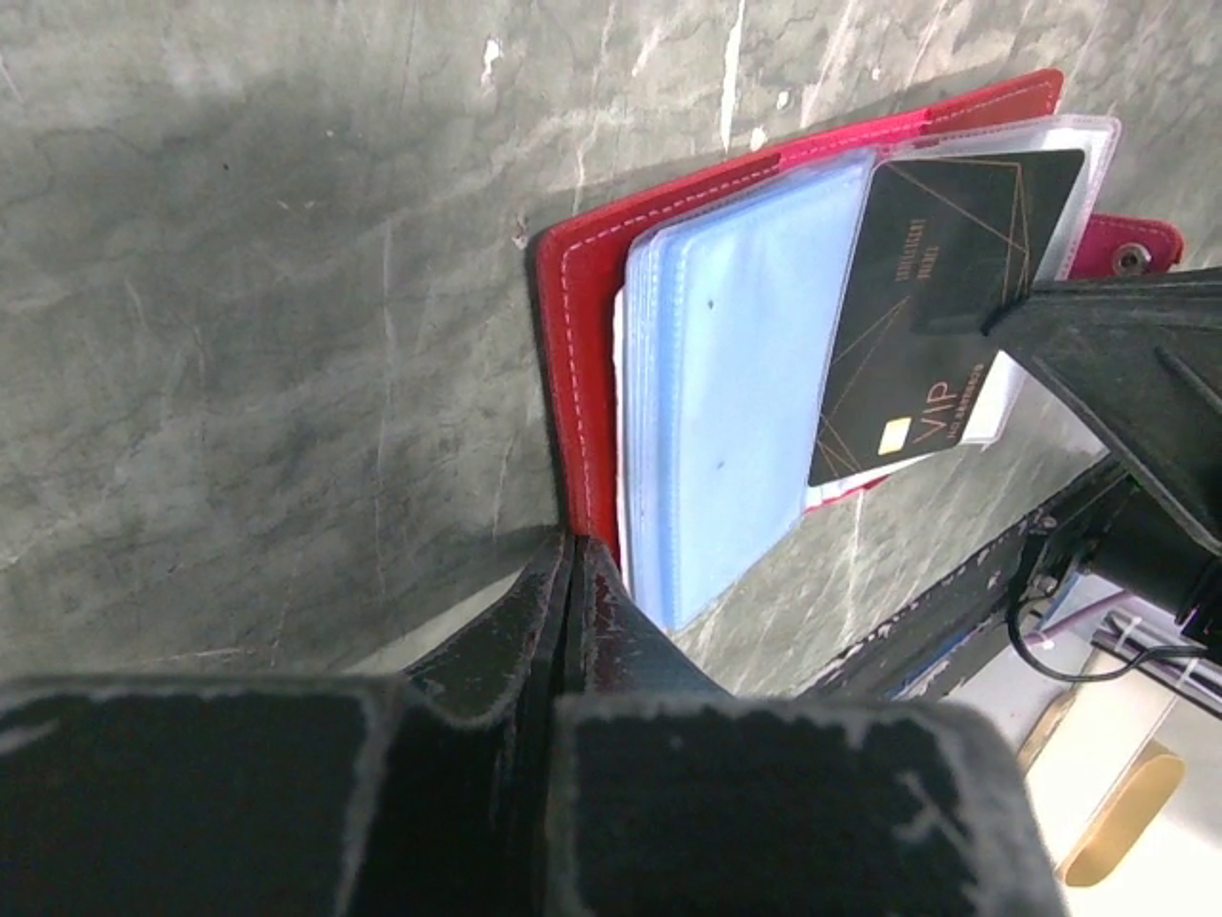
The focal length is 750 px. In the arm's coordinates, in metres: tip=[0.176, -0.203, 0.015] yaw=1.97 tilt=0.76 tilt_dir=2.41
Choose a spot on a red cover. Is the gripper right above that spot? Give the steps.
Red cover: pixel (585, 363)
Spot straight below the gripper: (578, 529)
Error right in the picture ~ -0.002 m
Error up in the picture ~ 0.041 m
Picture right, in the arm's axes = (cos(yaw), sin(yaw)) = (cos(1.97), sin(1.97)) = (-0.389, 0.921)
Picture up, in the arm's axes = (-sin(yaw), cos(yaw)) = (-0.921, -0.389)
Move = error right * picture right + error up * picture up = -0.002 * (-0.389, 0.921) + 0.041 * (-0.921, -0.389) = (-0.037, -0.018) m
New position = tip + move = (0.176, -0.203) + (-0.037, -0.018) = (0.139, -0.221) m
Distance to move = sqrt((-0.037)**2 + (-0.018)**2) = 0.041 m
Lined up (within 0.02 m)? 0.041 >= 0.02, so no
